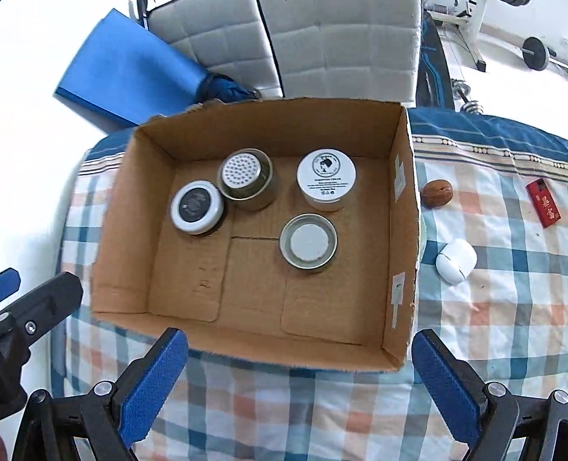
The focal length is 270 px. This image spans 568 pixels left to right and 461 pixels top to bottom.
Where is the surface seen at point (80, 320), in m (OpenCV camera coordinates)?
(-0.383, 0.156, 0.378)

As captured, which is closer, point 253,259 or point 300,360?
point 300,360

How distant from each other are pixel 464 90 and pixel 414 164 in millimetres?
1346

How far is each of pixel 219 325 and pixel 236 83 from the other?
0.787 metres

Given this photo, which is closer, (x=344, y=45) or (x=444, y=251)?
(x=444, y=251)

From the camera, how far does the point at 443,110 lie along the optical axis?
330 millimetres

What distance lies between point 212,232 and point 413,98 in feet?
2.311

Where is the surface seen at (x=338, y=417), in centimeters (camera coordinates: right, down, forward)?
(6.2, 21.8, 25.6)

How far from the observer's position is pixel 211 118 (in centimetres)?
29.7

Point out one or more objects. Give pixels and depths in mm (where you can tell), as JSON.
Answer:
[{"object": "red packet", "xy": [543, 202]}, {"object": "white case", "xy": [456, 260], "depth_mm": 264}, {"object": "perforated metal cup", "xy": [246, 179], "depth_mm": 304}, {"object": "open cardboard box", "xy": [401, 263], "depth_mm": 232}, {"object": "white cream jar", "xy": [326, 179], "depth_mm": 297}, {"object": "black-lidded white jar", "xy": [197, 208], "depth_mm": 338}]

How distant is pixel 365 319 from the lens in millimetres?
282

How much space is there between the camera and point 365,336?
0.905 feet

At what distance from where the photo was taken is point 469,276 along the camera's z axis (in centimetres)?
26.9

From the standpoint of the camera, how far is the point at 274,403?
27.6 centimetres

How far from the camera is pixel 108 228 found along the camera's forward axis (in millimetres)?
280

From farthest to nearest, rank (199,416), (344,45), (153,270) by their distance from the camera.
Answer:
(344,45) → (153,270) → (199,416)

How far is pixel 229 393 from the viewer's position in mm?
290

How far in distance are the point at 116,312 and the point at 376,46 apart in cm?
77.6
